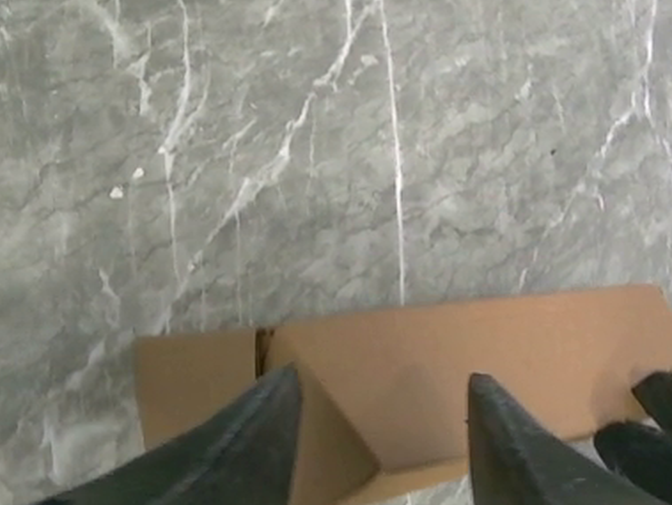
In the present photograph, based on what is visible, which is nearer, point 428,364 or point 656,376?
point 428,364

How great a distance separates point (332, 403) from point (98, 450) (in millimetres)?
113

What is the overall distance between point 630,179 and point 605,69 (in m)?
0.07

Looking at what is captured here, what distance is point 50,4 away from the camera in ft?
0.81

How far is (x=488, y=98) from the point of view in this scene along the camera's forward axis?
36.1 cm

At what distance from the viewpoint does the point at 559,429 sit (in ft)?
0.64

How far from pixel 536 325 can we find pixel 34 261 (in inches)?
6.39

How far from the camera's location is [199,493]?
81mm

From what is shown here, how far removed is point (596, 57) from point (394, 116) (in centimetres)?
17.3

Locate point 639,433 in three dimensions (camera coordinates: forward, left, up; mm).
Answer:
(190, -88, -52)

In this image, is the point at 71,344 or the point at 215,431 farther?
the point at 71,344

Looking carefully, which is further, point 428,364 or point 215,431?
point 428,364

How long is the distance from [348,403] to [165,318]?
0.371ft

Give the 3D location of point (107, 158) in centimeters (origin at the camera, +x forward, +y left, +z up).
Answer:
(25.1, 7.8, 3.2)

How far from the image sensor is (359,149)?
0.31 meters

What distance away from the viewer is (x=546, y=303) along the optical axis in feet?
0.73

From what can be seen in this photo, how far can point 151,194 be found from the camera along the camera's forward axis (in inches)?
10.16

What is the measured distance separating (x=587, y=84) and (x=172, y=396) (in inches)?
12.40

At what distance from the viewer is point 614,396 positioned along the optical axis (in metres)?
0.21

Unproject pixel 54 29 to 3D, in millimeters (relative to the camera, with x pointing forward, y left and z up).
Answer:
(248, 94, 74)

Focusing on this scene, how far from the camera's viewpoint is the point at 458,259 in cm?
33.5

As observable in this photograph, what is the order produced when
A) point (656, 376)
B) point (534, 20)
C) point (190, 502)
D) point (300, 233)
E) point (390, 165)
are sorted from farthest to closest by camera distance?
point (534, 20) → point (390, 165) → point (300, 233) → point (656, 376) → point (190, 502)

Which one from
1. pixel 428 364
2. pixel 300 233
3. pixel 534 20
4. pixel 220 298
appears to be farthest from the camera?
pixel 534 20
